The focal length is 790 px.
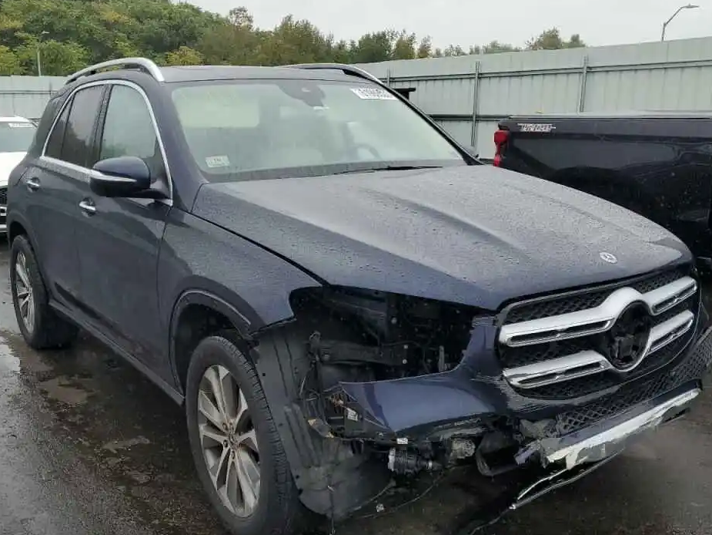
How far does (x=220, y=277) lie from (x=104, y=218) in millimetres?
1379

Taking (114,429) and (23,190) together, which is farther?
(23,190)

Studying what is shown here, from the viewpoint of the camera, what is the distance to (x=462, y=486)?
10.7ft

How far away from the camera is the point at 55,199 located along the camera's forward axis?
4913 mm

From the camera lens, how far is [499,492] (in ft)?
9.38

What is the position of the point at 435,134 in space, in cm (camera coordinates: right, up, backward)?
(47, 78, -471)

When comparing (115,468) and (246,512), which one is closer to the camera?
(246,512)

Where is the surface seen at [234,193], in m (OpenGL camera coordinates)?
(-0.52, 0.32, -3.41)

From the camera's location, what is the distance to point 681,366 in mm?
3206

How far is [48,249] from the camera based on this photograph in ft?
16.8

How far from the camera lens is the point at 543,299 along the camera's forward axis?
8.84ft

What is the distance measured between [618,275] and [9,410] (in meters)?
3.63

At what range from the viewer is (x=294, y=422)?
9.11 feet

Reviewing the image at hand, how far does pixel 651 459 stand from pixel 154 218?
2.70 metres

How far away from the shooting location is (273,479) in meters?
2.84

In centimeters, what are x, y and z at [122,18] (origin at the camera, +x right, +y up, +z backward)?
(-2291, 2425, -7820)

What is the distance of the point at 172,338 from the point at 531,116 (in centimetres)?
488

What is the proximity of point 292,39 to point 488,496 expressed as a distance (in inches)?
2866

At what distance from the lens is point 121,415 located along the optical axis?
460cm

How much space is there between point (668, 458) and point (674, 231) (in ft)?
9.10

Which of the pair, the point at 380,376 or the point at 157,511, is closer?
the point at 380,376

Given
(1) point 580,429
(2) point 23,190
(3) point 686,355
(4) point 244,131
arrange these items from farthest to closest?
(2) point 23,190, (4) point 244,131, (3) point 686,355, (1) point 580,429

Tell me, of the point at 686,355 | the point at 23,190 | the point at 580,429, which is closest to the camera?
the point at 580,429
